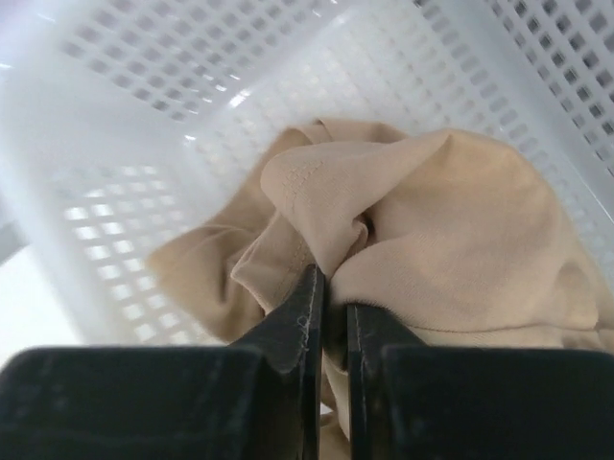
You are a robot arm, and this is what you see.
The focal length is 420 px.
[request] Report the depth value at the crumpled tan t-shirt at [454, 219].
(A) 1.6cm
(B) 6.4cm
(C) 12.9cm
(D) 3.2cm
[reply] C
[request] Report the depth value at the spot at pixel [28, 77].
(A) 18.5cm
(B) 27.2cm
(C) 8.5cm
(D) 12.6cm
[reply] A
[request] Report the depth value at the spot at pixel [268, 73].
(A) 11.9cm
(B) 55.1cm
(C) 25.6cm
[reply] C
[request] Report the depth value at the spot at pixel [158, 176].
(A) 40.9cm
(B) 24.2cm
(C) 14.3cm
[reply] B
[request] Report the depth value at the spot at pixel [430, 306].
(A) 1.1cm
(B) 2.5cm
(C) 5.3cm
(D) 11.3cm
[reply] D
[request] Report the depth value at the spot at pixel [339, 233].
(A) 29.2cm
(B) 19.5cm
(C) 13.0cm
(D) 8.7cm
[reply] C
